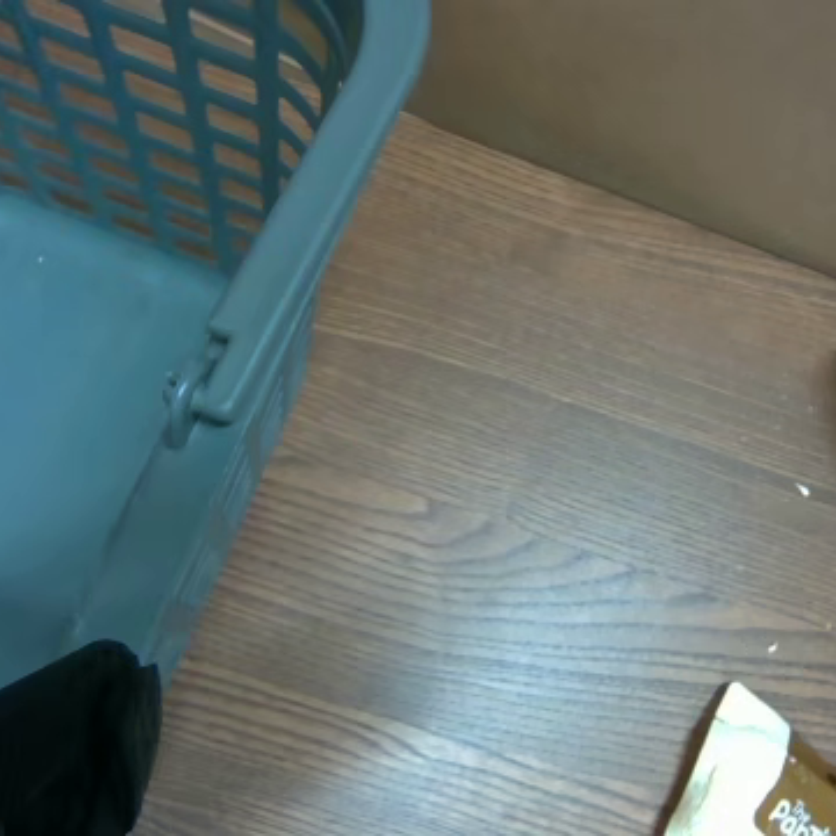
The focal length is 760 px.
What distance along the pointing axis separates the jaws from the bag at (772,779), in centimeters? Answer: 23.4 cm forward.
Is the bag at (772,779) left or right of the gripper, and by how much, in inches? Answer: Roughly 6.1 in right for the bag at (772,779).
